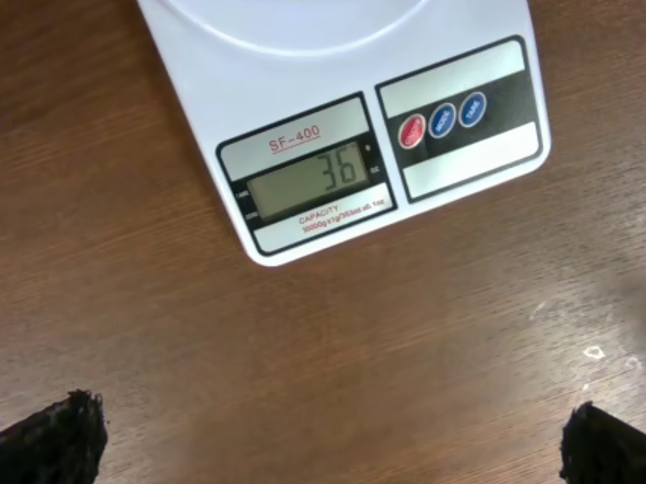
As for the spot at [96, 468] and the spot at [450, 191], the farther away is the spot at [450, 191].
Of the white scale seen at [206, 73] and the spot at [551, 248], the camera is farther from the spot at [551, 248].
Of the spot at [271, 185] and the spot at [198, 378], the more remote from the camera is the spot at [198, 378].
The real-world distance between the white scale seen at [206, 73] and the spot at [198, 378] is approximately 6.0 inches.
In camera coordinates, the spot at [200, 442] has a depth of 10.5 inches.
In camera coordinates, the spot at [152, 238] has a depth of 9.6 inches.
